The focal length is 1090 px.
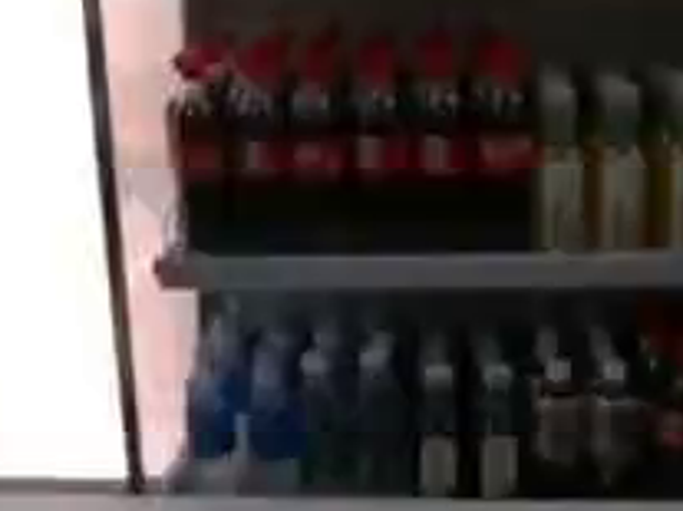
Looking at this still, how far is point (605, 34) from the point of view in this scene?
1574 millimetres

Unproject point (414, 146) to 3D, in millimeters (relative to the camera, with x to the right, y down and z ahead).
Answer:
(84, -125, 1285)

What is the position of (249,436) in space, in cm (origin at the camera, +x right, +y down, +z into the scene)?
(-11.7, 23.0, 136.6)

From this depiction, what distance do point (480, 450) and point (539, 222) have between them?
29.1 cm

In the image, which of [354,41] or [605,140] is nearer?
[605,140]

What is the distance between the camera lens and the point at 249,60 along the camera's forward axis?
1368 millimetres

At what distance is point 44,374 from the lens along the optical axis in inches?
82.68

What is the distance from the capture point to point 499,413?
52.90 inches

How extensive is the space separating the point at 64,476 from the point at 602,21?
1341 millimetres

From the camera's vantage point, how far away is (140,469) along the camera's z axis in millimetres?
1289

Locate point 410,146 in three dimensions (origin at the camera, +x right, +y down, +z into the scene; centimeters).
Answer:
(8.0, -12.5, 128.5)

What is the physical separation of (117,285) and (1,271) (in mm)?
901

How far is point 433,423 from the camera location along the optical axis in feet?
4.426

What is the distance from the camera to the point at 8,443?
7.043 feet

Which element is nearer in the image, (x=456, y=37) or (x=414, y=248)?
(x=414, y=248)

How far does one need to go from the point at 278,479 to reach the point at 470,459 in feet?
0.800

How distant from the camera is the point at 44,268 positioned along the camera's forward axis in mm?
2048

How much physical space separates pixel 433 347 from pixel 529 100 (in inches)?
13.59

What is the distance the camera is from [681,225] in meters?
1.277

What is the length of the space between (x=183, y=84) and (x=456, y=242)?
1.303 ft

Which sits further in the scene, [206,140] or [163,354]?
[163,354]
